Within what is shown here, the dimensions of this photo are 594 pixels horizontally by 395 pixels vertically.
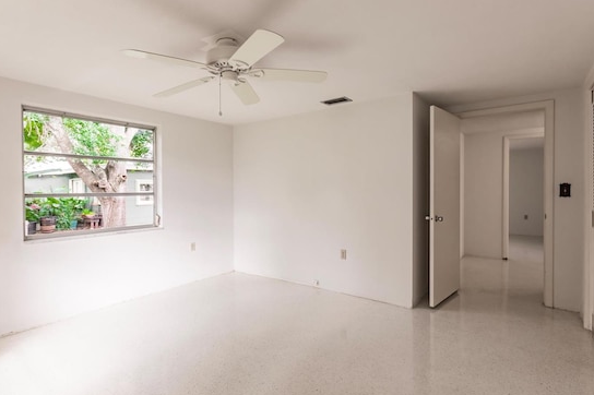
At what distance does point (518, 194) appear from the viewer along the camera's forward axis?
8.28 metres

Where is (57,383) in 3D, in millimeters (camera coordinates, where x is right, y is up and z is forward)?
(-1516, -1176, 2052)

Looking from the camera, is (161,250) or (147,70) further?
(161,250)

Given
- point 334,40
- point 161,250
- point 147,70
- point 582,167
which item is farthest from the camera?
point 161,250

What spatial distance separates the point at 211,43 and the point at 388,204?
7.56ft

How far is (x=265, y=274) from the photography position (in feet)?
15.0

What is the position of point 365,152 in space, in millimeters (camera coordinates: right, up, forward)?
(747, 498, 3615)

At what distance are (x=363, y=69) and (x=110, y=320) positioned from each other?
10.4 feet

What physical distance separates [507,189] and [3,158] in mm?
6840

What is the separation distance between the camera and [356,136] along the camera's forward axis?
366 cm

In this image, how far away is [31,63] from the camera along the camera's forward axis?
2.44 meters

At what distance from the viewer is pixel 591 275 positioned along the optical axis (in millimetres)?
2788

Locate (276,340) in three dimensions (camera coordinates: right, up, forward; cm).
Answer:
(-16, -115, 263)

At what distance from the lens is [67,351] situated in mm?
2461

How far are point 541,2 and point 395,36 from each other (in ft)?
2.40

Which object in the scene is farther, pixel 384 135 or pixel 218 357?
pixel 384 135

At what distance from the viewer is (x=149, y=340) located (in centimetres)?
263

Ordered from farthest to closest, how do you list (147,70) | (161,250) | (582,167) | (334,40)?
(161,250) → (582,167) → (147,70) → (334,40)

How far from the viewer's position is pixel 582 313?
302 cm

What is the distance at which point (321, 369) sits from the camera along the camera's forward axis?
2220 mm

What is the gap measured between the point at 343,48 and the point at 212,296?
2907 mm

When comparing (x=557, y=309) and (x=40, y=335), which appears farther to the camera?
(x=557, y=309)

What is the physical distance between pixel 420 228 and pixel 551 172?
1.36m
